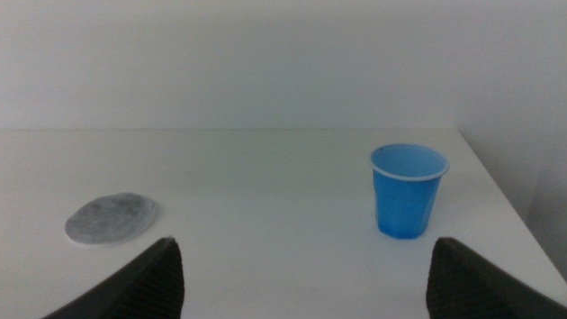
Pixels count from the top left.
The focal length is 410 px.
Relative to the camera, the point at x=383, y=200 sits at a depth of 37.9 cm.
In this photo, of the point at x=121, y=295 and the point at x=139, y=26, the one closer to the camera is the point at x=121, y=295.
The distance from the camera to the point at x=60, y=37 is 60.3 cm.
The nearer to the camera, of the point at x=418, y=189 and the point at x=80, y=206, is the point at x=418, y=189.
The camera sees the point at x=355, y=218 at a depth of 43.3 cm.
